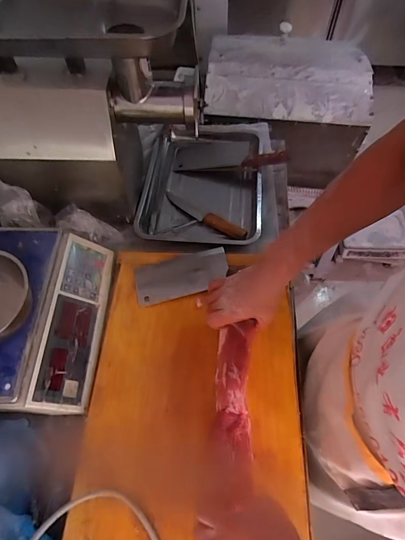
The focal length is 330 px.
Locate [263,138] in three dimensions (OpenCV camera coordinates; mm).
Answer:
(187, -398, 1010)

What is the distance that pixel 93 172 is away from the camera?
675mm

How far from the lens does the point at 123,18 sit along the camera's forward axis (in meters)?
0.605

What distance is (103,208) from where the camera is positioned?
0.776 m

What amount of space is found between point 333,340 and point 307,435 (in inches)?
7.76

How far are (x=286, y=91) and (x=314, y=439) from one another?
99.6 centimetres

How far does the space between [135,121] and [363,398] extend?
614mm

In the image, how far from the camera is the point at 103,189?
0.721m

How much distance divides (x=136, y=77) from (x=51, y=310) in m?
0.430

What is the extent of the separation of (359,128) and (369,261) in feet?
2.949

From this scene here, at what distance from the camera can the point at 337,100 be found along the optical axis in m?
1.068

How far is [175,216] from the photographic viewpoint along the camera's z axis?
2.747 feet

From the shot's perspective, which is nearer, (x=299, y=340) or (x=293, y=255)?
(x=293, y=255)

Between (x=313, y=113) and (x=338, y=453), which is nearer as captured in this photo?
(x=338, y=453)

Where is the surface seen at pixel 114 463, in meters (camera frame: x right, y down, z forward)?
(-0.136, 0.304, 0.528)

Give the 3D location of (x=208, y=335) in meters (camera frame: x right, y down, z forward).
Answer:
(0.014, 0.126, 0.638)

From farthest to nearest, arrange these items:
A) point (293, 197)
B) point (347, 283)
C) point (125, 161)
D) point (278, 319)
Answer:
point (347, 283)
point (293, 197)
point (125, 161)
point (278, 319)

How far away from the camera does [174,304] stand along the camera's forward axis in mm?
665

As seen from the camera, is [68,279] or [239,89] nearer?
[68,279]

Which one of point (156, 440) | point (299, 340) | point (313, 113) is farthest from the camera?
point (313, 113)

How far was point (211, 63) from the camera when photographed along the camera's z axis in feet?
3.653

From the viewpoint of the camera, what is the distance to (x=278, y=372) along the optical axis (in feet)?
1.956

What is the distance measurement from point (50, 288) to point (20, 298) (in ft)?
0.170
